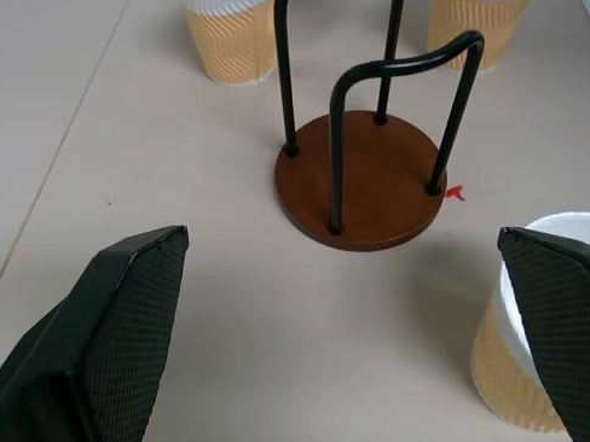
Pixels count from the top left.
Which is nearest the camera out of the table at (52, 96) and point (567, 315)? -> Point (567, 315)
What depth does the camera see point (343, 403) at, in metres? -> 0.227m
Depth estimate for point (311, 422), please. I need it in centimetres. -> 22.4cm
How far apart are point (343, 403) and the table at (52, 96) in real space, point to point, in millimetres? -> 309mm
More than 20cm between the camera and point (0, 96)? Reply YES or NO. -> YES
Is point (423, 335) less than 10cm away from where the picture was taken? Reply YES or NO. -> NO
